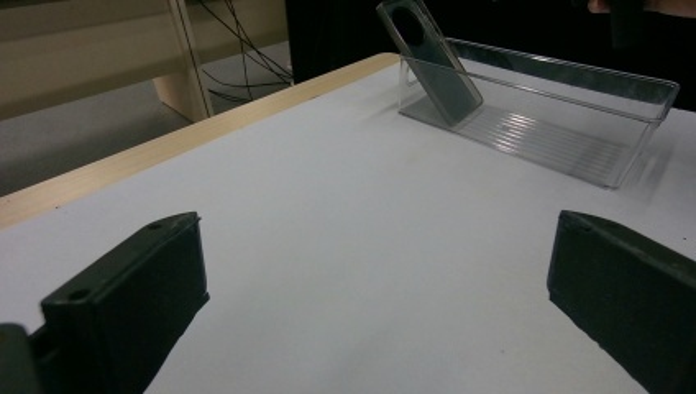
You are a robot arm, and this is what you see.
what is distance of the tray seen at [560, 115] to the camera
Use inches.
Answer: Maybe 13.1in.
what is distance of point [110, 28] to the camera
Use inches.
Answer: Maybe 51.8in.
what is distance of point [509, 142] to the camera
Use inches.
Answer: Maybe 15.2in.
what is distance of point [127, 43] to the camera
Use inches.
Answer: Maybe 54.0in.
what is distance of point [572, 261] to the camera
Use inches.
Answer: Maybe 3.5in.
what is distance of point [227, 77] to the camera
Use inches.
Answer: Maybe 84.4in.
